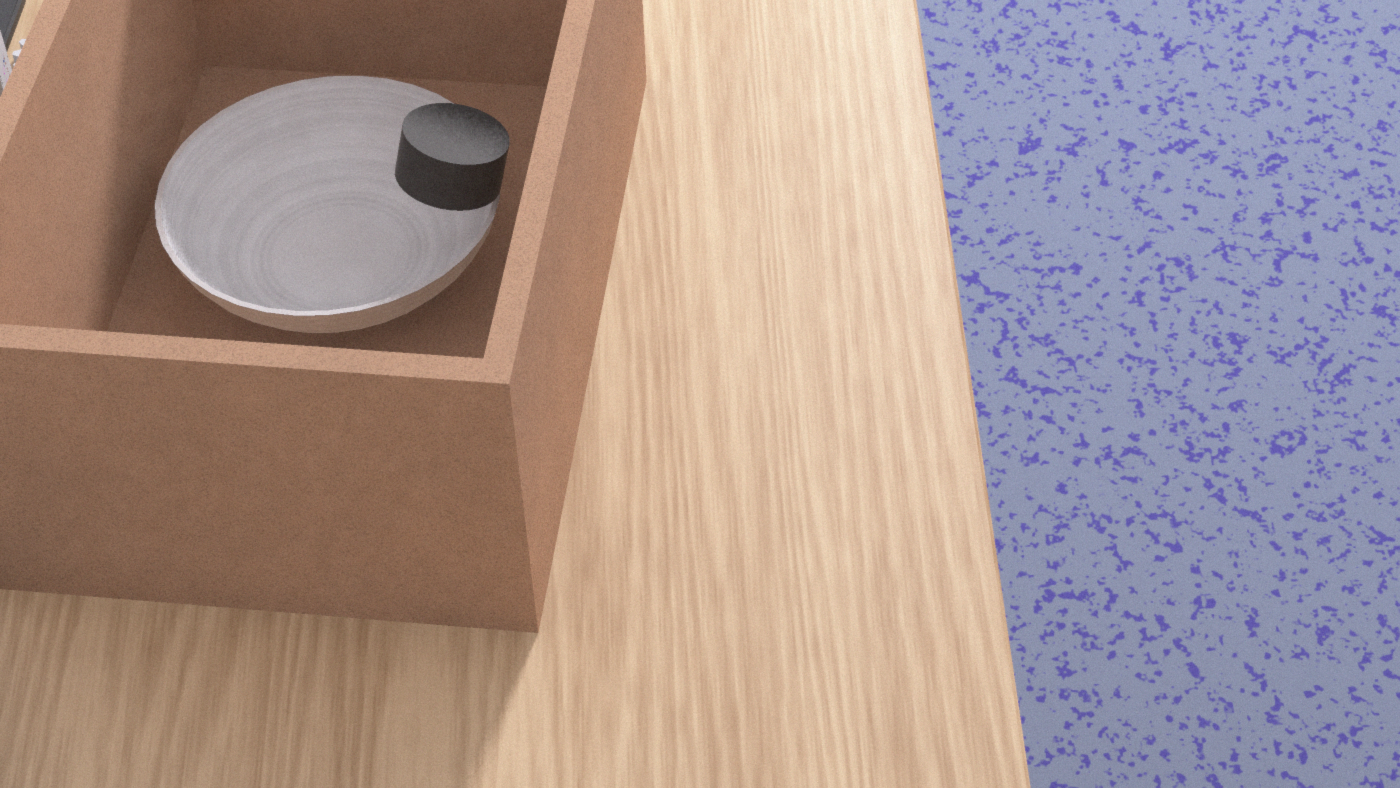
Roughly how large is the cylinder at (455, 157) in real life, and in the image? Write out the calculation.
Physical size ≈ 5.2 cm
Edge pixels: (399, 146), (504, 167)
Size in the image = √((504 − 399)² + (167 − 146)²) = 107 px
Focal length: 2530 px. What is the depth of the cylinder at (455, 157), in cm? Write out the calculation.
Depth = focal length × physical size ÷ size in the image = 2530 × 5.2 ÷ 107 = 123.0 cm
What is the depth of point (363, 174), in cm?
134.3
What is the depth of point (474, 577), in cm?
113.0
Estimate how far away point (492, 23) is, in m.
1.371
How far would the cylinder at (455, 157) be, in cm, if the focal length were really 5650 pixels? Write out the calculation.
Depth = focal length × physical size ÷ size in the image = 5650 × 5.2 ÷ 107 = 274.6 cm
